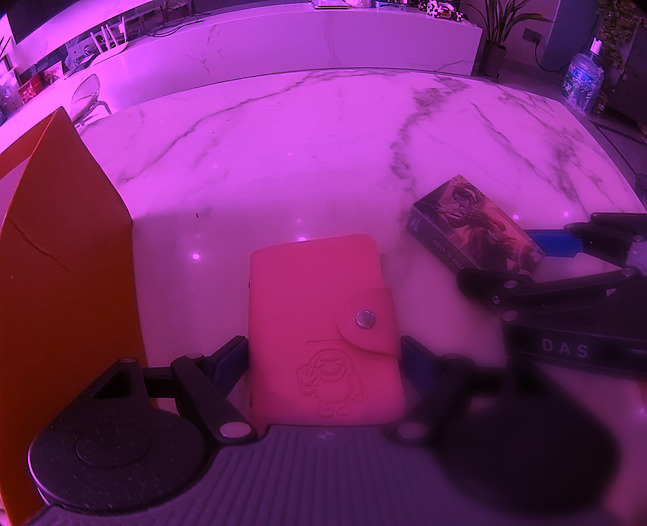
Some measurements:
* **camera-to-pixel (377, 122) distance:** 10.5 inches.
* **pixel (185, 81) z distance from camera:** 41.8 inches.
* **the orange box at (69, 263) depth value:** 4.1 inches.
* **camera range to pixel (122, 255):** 6.8 inches.
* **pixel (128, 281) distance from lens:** 6.7 inches.
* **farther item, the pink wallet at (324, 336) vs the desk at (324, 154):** The desk.
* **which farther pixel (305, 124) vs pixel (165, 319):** Pixel (305, 124).
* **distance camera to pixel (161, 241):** 7.7 inches.
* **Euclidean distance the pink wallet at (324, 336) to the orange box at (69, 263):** 5.1 inches.
